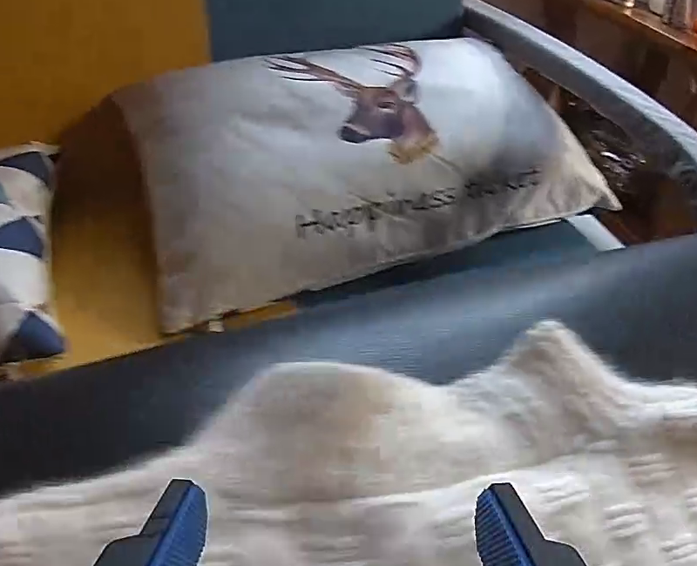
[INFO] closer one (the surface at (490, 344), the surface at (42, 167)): the surface at (490, 344)
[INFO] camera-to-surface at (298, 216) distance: 484 millimetres
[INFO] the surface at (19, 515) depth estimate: 135 millimetres
